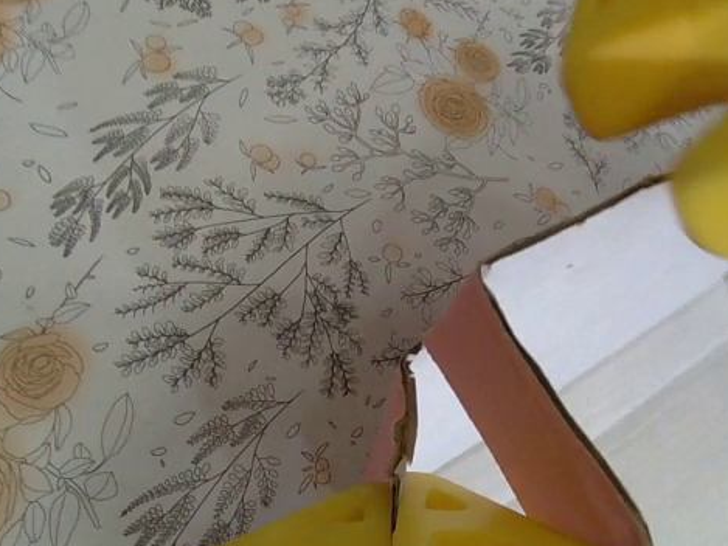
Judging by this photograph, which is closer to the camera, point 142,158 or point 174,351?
point 174,351

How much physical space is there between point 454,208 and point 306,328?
0.310ft

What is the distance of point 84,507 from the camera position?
18.2 centimetres

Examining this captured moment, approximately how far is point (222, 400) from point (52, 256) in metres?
0.078

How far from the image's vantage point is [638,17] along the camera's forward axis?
84 millimetres

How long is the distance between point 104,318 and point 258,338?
5.3 cm

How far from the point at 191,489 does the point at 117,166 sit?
0.124 metres

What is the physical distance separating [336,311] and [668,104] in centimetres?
16.0

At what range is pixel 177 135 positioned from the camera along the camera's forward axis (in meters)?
0.250

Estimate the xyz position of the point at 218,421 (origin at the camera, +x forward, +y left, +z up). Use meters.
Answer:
(0.205, 0.049, -0.050)

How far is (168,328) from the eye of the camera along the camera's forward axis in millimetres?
214

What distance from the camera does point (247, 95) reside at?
270mm

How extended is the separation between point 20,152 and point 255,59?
10.8 centimetres

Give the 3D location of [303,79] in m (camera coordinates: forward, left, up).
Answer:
(0.284, 0.028, 0.090)

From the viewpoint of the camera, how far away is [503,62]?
33.6 cm

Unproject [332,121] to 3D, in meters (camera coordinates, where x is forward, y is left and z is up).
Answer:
(0.279, 0.014, 0.069)

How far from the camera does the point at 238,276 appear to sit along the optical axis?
9.10 inches

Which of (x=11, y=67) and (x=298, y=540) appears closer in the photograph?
(x=298, y=540)

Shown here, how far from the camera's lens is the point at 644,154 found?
343mm

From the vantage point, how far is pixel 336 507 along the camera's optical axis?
0.081 metres

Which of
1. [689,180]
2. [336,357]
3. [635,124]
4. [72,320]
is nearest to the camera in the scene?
[689,180]

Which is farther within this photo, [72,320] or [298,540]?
[72,320]

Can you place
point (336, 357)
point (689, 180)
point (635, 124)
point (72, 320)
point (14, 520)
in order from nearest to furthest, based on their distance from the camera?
point (689, 180) → point (635, 124) → point (14, 520) → point (72, 320) → point (336, 357)
